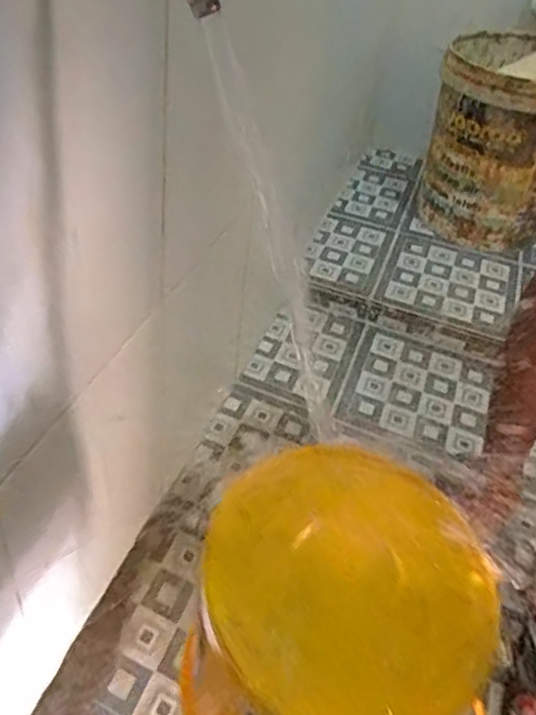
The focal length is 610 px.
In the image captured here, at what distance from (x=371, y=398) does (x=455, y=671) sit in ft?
2.303

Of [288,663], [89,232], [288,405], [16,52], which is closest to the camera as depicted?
[16,52]

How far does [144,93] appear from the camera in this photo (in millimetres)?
447

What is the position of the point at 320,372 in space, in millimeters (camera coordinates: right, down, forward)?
(86, 19, 1068)

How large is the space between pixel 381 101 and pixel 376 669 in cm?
133.8

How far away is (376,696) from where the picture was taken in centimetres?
33.8

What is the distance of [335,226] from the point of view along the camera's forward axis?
127.4 cm

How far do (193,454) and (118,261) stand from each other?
455mm

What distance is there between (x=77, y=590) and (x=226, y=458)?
0.876 ft

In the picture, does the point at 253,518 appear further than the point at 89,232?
No

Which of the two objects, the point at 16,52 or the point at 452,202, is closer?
the point at 16,52

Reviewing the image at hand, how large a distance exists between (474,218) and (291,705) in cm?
105.5

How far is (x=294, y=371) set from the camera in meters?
1.061

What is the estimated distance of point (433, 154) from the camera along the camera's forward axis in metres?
1.175

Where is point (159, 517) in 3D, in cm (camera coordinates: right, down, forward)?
(-14.3, 20.1, 84.1)

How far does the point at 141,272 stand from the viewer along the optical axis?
0.567 meters

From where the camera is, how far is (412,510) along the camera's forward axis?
405 mm

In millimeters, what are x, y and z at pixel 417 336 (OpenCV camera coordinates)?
(265, -45, 1128)

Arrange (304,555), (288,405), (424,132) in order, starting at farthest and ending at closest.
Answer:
(424,132) > (288,405) > (304,555)

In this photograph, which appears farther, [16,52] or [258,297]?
[258,297]

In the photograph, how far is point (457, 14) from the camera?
1.391 metres

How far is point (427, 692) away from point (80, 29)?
41.2 cm

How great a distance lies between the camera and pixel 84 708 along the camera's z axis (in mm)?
704
